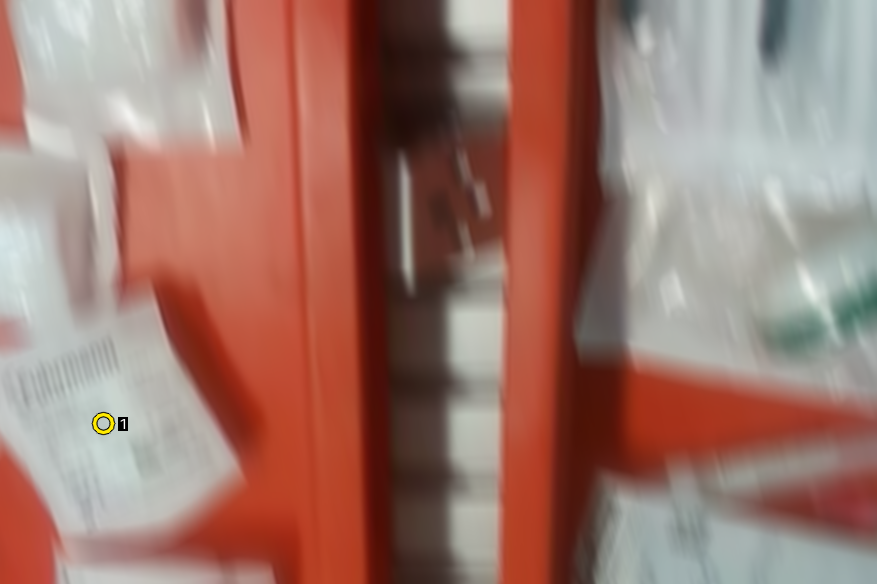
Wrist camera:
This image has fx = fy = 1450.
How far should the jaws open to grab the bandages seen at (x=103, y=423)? 7cm
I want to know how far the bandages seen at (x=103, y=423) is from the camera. 50cm
